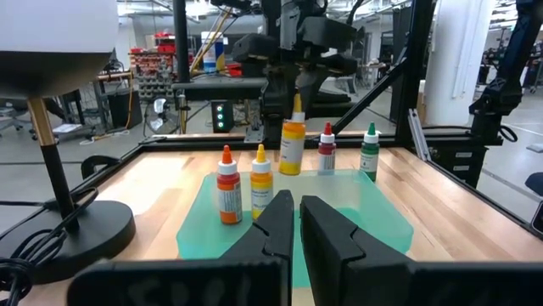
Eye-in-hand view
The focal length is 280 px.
Query: If the orange-topped bottle seen at (229, 185) got shoved away from the red bottle seen at (327, 144), would it move to the right from the camera's view?
(A) no
(B) yes
Result: A
Query: To pan the camera from the orange-topped bottle seen at (229, 185) toward the red bottle seen at (327, 144), which way should it not turn, right or left?
(A) right
(B) left
Result: B
